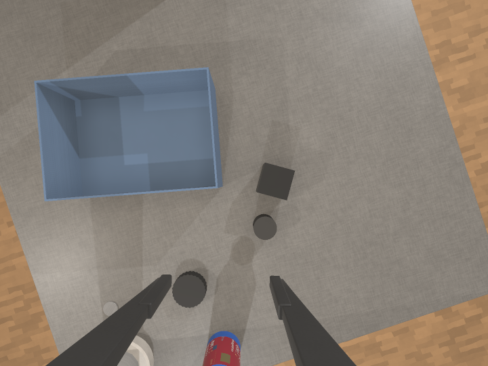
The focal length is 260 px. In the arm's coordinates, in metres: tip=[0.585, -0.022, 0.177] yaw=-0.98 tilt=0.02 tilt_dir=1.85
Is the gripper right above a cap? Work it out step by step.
Cap: pixel (264, 227)
Going straight down, the gripper lands at: (235, 216)
Offset right in the picture ≈ 0.044 m
Offset up in the picture ≈ -0.011 m
Picture right, in the arm's axes = (cos(yaw), sin(yaw)) = (cos(-0.98), sin(-0.98)) = (0.557, -0.830)
Picture up, in the arm's axes = (-sin(yaw), cos(yaw)) = (0.830, 0.557)
Move = offset right × picture right + offset up × picture up = 0.044 × (0.557, -0.830) + (-0.011) × (0.830, 0.557) = (0.015, -0.043) m
Target = tip + move = (0.585, -0.022) + (0.015, -0.043) = (0.600, -0.065) m
Distance to move = √(0.015² + (-0.043)²) = 0.046 m
Lined up (within 0.02 m)? 0.046 ≥ 0.02, so no
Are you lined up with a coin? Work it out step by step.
Coin: pixel (110, 308)
Going straight down, the gripper lands at: (235, 216)
Offset right in the picture ≈ -0.201 m
Offset up in the picture ≈ -0.152 m
Picture right, in the arm's axes = (cos(yaw), sin(yaw)) = (cos(-0.98), sin(-0.98)) = (0.557, -0.830)
Picture up, in the arm's axes = (-sin(yaw), cos(yaw)) = (0.830, 0.557)
Move = offset right × picture right + offset up × picture up = -0.201 × (0.557, -0.830) + (-0.152) × (0.830, 0.557) = (-0.238, 0.082) m
Target = tip + move = (0.585, -0.022) + (-0.238, 0.082) = (0.347, 0.060) m
Distance to move = √((-0.238)² + 0.082²) = 0.252 m
Lined up (within 0.02 m)? 0.252 ≥ 0.02, so no
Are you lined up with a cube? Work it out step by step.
Cube: pixel (275, 181)
Going straight down, the gripper lands at: (235, 216)
Offset right in the picture ≈ 0.058 m
Offset up in the picture ≈ 0.058 m
Picture right, in the arm's axes = (cos(yaw), sin(yaw)) = (cos(-0.98), sin(-0.98)) = (0.557, -0.830)
Picture up, in the arm's axes = (-sin(yaw), cos(yaw)) = (0.830, 0.557)
Move = offset right × picture right + offset up × picture up = 0.058 × (0.557, -0.830) + 0.058 × (0.830, 0.557) = (0.080, -0.016) m
Target = tip + move = (0.585, -0.022) + (0.080, -0.016) = (0.665, -0.038) m
Distance to move = √(0.080² + (-0.016)²) = 0.082 m
Lined up (within 0.02 m)? 0.082 ≥ 0.02, so no
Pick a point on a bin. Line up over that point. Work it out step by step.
Bin: pixel (128, 134)
Going straight down, the gripper lands at: (235, 216)
Offset right in the picture ≈ -0.174 m
Offset up in the picture ≈ 0.129 m
Picture right, in the arm's axes = (cos(yaw), sin(yaw)) = (cos(-0.98), sin(-0.98)) = (0.557, -0.830)
Picture up, in the arm's axes = (-sin(yaw), cos(yaw)) = (0.830, 0.557)
Move = offset right × picture right + offset up × picture up = -0.174 × (0.557, -0.830) + 0.129 × (0.830, 0.557) = (0.010, 0.216) m
Target = tip + move = (0.585, -0.022) + (0.010, 0.216) = (0.595, 0.194) m
Distance to move = √(0.010² + 0.216²) = 0.216 m
Already lined up (within 0.02 m)? 0.216 ≥ 0.02, so no
